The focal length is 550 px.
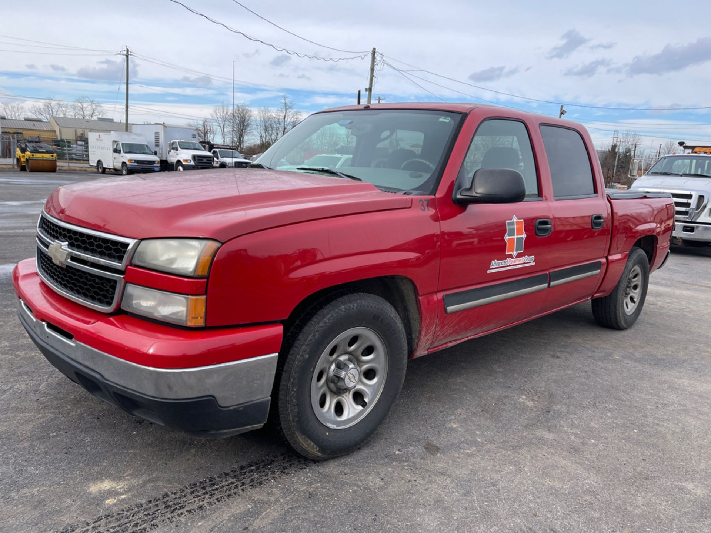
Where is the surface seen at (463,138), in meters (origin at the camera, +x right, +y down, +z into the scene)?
(0.62, -0.74, 3.18)

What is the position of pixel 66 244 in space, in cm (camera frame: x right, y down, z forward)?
(-128, -10, 243)

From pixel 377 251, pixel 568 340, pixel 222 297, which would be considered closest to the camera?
pixel 222 297

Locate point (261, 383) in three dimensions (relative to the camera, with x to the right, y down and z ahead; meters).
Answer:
(-0.38, 0.47, 2.21)

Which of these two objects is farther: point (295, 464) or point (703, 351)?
point (703, 351)

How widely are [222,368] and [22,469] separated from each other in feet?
3.77

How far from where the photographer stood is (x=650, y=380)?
3975mm

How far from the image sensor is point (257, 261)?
2.14 metres

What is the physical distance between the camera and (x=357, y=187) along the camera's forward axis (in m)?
2.86

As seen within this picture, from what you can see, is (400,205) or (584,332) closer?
(400,205)

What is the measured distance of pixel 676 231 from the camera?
1073 cm

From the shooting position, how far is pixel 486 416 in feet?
10.5

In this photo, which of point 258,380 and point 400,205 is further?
point 400,205

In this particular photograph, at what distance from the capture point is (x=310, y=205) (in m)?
2.42

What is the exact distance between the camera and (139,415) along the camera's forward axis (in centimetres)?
218

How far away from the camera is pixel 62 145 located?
4647 cm

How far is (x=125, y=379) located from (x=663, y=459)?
2658 millimetres

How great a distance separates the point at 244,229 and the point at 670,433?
2.71m

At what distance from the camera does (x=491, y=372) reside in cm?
392

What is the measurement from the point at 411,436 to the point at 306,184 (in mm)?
1444

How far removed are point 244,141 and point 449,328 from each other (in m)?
67.9

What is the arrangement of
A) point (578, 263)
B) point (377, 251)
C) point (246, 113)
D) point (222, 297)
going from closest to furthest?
point (222, 297), point (377, 251), point (578, 263), point (246, 113)

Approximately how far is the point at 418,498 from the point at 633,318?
380 centimetres
